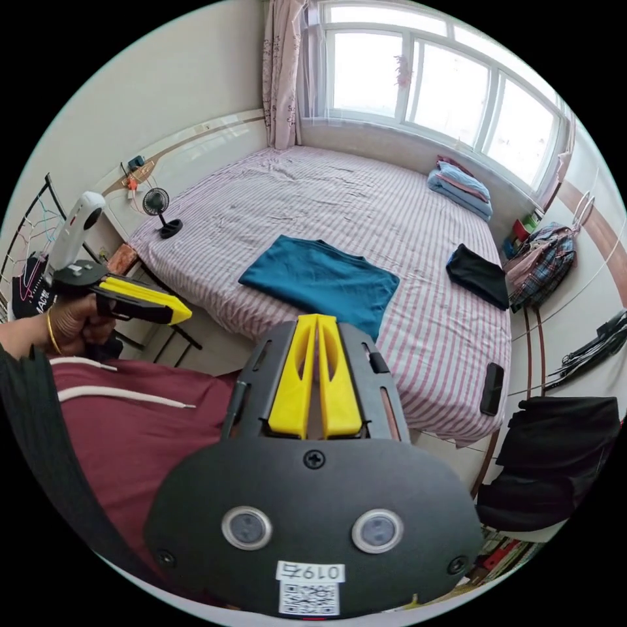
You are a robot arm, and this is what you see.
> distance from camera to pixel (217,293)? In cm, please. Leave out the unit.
77.5
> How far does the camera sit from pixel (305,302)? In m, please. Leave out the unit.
0.675
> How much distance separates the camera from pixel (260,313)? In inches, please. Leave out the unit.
28.2
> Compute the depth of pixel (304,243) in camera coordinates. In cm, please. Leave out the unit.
88.1
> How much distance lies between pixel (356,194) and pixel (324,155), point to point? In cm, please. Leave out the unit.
116.2
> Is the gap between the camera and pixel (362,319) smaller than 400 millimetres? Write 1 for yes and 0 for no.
0
